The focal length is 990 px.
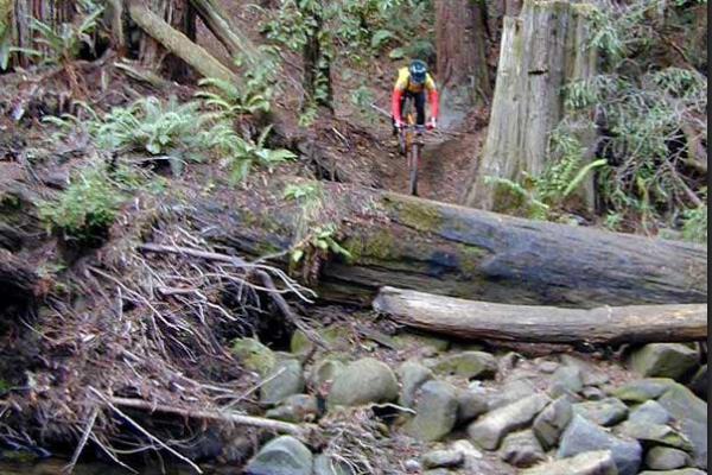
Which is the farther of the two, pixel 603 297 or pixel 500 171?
pixel 500 171

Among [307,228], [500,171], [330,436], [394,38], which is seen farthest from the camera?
[394,38]

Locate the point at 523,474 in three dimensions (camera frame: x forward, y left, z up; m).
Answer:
(7.15, -1.21, -1.71)

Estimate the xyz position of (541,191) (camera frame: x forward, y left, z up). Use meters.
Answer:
(10.30, -1.93, 0.48)

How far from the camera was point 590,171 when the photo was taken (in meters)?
10.5

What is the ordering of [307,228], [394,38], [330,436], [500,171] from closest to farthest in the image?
[330,436] < [307,228] < [500,171] < [394,38]

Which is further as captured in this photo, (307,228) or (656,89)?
(656,89)

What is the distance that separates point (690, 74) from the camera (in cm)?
1077

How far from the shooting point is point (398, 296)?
349 inches

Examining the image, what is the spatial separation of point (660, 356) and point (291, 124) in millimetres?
4988

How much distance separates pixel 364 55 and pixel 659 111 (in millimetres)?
6001

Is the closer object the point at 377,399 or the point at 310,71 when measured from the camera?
the point at 377,399

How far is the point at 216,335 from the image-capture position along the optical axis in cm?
836

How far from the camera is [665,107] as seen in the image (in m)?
10.8

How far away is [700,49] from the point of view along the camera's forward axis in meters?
11.4

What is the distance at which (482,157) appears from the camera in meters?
10.8

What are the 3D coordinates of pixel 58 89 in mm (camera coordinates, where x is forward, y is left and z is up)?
(10805, 3247, 1614)

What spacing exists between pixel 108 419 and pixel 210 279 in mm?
1533

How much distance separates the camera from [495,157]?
418 inches

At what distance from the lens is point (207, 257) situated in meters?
8.52

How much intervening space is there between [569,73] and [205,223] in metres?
4.38

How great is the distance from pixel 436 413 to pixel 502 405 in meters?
0.56

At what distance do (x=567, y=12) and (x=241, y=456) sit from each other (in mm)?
5899
